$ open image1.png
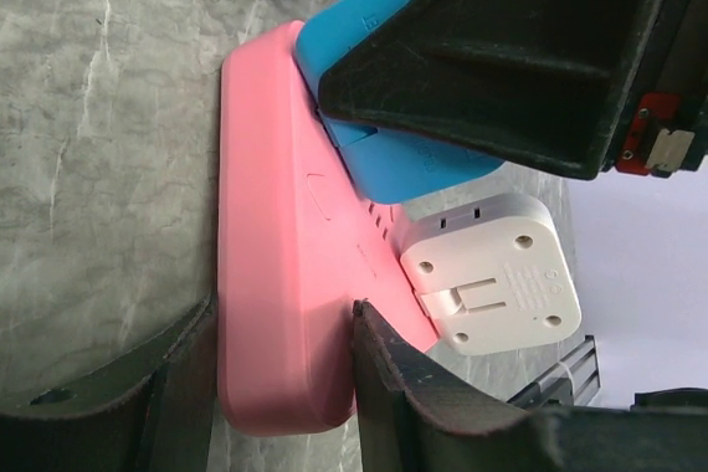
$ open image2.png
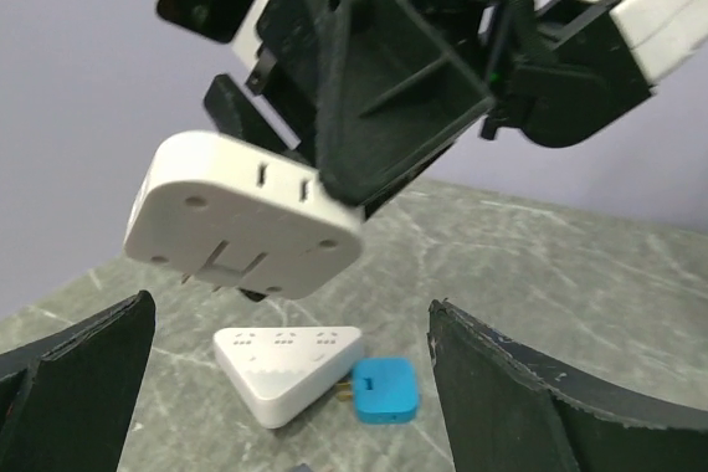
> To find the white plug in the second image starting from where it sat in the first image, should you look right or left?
left
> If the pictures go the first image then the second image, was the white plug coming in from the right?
yes
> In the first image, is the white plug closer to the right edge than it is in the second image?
yes
